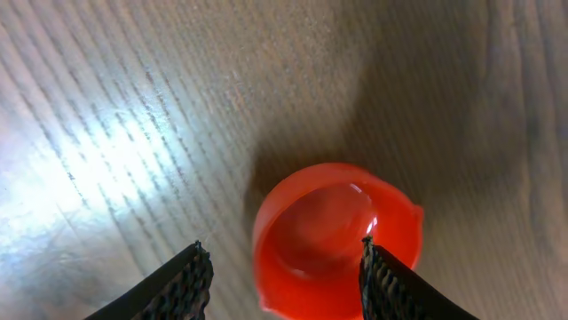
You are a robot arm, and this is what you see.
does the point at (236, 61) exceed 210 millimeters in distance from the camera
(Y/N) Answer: N
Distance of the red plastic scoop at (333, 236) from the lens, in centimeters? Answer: Approximately 13.3 centimeters
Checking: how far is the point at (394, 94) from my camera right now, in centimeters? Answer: Approximately 12.7 centimeters
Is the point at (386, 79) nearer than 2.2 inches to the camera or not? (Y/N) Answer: N
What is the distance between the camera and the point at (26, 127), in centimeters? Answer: Approximately 11.2 centimeters
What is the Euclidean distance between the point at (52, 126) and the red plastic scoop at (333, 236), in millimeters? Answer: Approximately 126 millimeters
